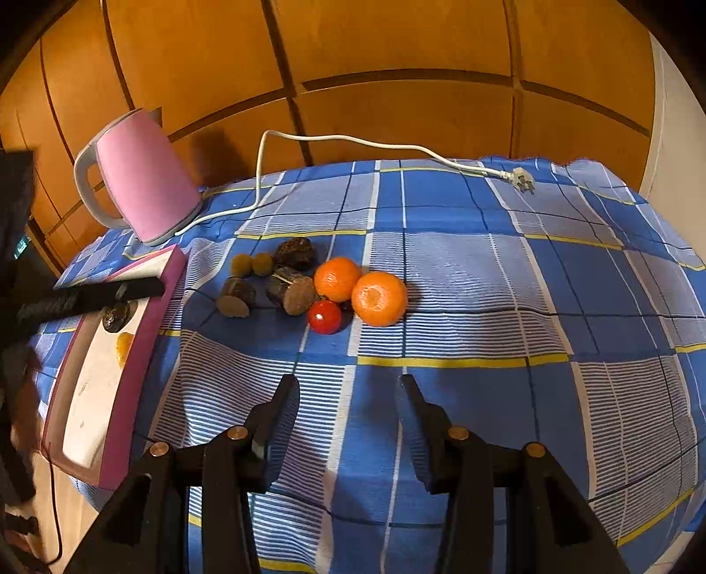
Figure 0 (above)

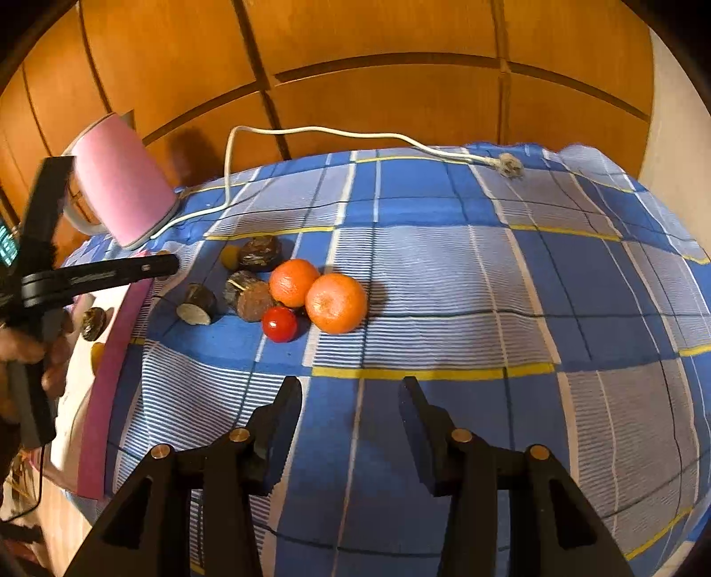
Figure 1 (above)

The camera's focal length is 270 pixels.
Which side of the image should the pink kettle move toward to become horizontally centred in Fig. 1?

right

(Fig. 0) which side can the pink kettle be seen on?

left

